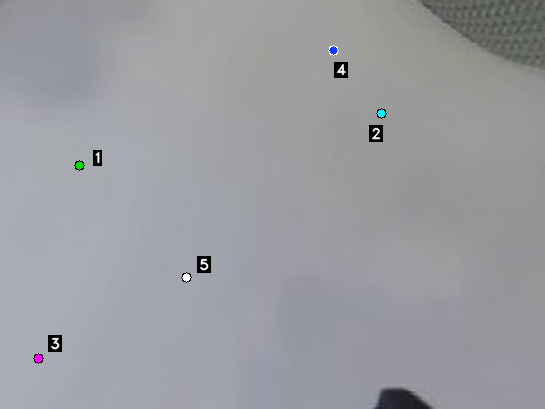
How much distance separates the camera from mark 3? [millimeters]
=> Approx. 285 millimetres.
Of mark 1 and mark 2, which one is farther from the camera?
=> Mark 2.
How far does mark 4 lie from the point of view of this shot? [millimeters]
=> Approx. 332 millimetres.
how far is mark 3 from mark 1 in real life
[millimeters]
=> Approx. 66 millimetres.
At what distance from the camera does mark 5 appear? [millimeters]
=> Approx. 307 millimetres.
